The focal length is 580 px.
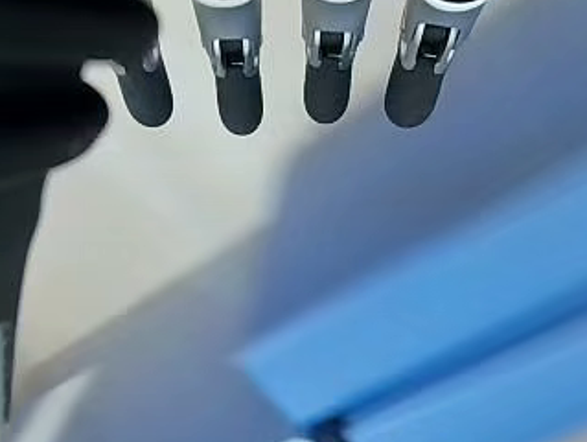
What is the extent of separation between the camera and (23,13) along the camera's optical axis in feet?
0.17

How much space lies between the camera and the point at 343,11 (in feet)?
0.41

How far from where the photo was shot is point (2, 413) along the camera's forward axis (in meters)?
0.09

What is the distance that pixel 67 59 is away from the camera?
59 mm

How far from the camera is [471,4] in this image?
0.400ft

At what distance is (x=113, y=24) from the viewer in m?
0.06

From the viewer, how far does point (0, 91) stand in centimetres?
5.6

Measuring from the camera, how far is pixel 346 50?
0.14m

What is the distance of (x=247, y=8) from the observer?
12.5 cm

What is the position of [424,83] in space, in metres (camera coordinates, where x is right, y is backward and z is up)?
(0.031, -0.150, 0.033)
